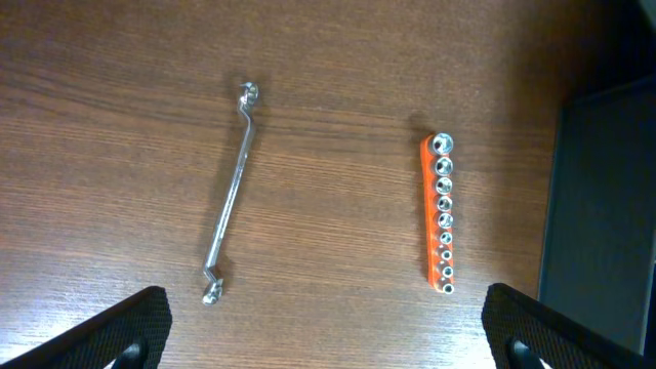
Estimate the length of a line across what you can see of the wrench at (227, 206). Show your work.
Physical span: about 16.5 cm
Edge pixels: (207, 305), (253, 83)
Apparent span = sqrt((253 - 207)^2 + (305 - 83)^2) = 227 px
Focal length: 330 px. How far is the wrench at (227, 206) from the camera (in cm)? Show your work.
Distance from the camera = focal length * physical span / apparent span = 330 * 16.5 / 227 = 24.0 cm
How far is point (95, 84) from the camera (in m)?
0.24
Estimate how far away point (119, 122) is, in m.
0.24
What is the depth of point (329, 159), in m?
0.26
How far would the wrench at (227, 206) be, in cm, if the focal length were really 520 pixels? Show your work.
Distance from the camera = focal length * physical span / apparent span = 520 * 16.5 / 227 = 37.8 cm
